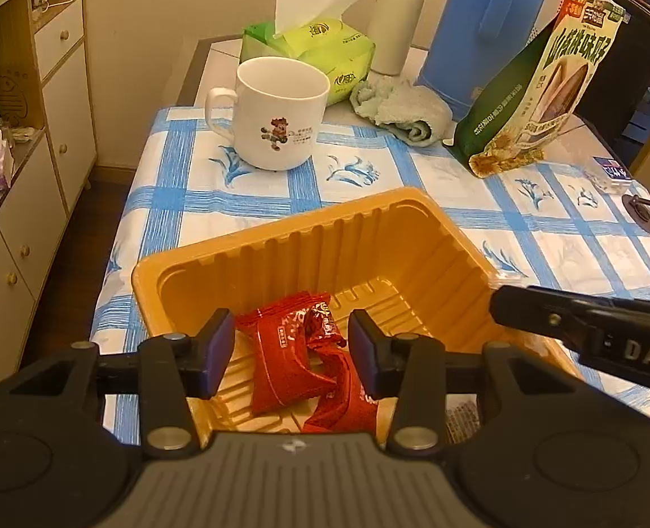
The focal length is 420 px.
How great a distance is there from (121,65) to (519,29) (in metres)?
1.062

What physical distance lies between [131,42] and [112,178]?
19.79 inches

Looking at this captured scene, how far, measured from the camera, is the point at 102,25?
905mm

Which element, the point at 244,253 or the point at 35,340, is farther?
the point at 35,340

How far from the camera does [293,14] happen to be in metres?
0.390

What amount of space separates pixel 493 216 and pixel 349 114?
0.209 m

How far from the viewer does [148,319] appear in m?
0.192

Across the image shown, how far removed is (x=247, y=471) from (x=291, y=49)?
1.415 ft

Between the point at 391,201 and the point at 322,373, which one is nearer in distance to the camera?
the point at 322,373

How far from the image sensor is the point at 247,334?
266 millimetres

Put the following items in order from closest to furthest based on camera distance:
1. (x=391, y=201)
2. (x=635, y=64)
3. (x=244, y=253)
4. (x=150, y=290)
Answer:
1. (x=150, y=290)
2. (x=244, y=253)
3. (x=391, y=201)
4. (x=635, y=64)

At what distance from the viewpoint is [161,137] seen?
0.382 meters

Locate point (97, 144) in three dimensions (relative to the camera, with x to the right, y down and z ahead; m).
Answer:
(-0.753, -0.384, 1.211)

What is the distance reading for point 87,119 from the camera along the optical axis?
106.3 cm

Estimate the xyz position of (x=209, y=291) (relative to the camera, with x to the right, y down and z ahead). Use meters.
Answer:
(-0.068, 0.017, 0.241)

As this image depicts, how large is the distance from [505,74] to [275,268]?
12.32 inches

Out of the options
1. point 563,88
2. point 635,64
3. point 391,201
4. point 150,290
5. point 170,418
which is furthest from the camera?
point 635,64

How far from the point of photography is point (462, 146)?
461mm

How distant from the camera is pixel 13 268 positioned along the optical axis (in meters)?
0.724

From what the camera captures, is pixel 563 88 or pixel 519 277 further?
pixel 563 88

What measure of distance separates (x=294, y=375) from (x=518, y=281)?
0.796ft

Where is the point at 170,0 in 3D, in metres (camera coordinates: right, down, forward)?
(-0.398, -0.680, 0.883)

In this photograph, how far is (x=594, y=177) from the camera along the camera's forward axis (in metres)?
0.550
